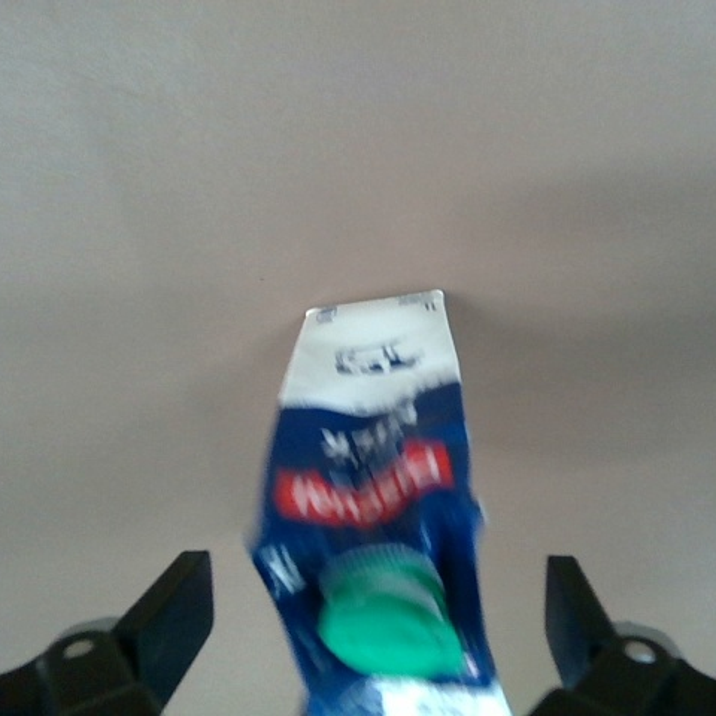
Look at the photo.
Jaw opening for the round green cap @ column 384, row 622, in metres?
I'd estimate 0.032 metres.

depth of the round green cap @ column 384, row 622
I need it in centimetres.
14.6 centimetres, roughly.

